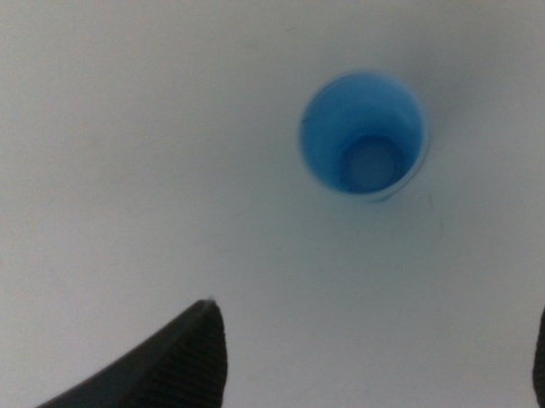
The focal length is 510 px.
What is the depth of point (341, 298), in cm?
33.2
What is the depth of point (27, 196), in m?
0.376
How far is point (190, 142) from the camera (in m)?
0.368
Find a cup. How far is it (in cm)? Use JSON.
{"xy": [363, 135], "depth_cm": 34.2}
